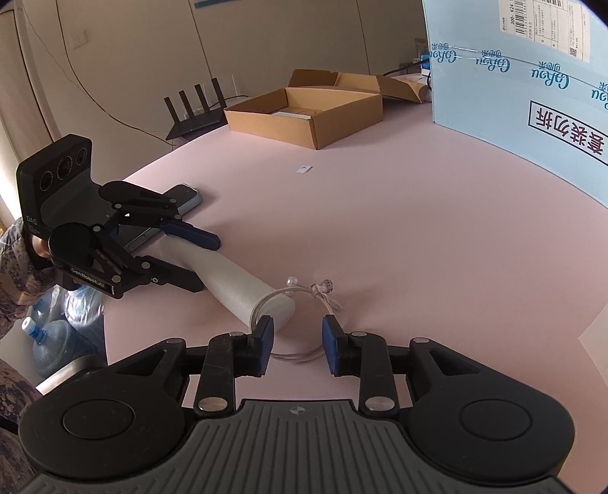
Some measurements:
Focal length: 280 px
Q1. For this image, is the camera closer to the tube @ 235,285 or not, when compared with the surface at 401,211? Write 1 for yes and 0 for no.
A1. 1

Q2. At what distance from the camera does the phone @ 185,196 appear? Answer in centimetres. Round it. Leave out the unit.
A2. 34

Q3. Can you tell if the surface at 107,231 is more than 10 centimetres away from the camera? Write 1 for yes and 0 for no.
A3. 1

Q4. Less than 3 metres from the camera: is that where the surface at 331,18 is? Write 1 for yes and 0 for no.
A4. 1

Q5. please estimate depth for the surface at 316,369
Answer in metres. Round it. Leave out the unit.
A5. 0.16

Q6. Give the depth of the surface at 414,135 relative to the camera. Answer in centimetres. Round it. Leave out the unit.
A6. 37

